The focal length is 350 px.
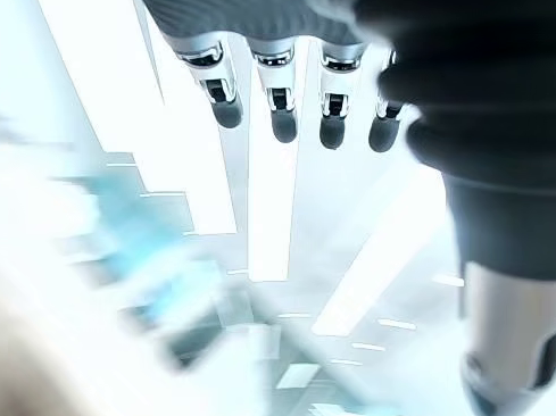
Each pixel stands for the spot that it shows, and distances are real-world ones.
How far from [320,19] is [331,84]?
0.242 feet

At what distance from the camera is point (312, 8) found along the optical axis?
0.227 ft

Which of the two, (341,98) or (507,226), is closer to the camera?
(507,226)

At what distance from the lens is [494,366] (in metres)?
0.076

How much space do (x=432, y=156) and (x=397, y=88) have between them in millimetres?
14

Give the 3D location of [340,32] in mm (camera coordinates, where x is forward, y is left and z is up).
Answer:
(86, -15, 42)

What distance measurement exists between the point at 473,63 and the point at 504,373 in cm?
6.7

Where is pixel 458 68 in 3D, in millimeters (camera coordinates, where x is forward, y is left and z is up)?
(53, -27, 21)

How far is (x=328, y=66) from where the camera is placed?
13.7 cm

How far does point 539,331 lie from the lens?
2.60 inches

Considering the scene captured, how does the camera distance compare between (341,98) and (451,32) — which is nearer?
(451,32)

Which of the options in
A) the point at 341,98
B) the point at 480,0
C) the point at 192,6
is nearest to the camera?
the point at 480,0

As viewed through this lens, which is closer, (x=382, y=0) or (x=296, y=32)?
(x=382, y=0)

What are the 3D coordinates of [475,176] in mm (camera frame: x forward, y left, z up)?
(59, -34, 5)

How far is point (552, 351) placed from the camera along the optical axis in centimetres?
6.6

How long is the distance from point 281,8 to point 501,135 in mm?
48

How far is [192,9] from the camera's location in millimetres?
76

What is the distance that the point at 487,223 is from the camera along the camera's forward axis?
6.2cm

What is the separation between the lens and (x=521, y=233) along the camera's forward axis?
0.192 ft

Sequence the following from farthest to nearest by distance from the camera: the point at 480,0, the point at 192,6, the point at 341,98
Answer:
the point at 341,98, the point at 192,6, the point at 480,0

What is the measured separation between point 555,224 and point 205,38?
0.084m

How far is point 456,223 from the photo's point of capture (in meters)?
0.071
